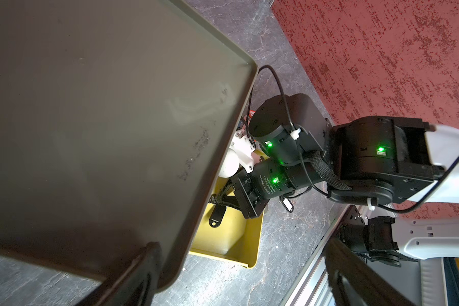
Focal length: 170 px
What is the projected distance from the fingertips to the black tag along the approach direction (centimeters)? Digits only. 18
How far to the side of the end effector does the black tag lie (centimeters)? left 5
